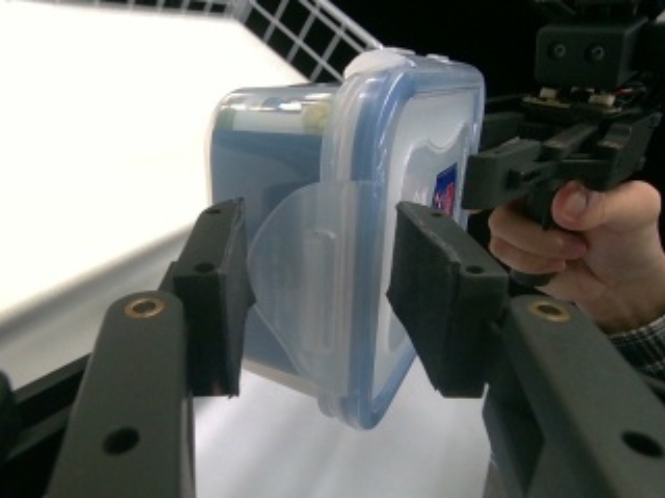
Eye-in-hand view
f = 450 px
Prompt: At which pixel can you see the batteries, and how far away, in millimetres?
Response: not in frame

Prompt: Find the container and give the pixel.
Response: <350, 208>

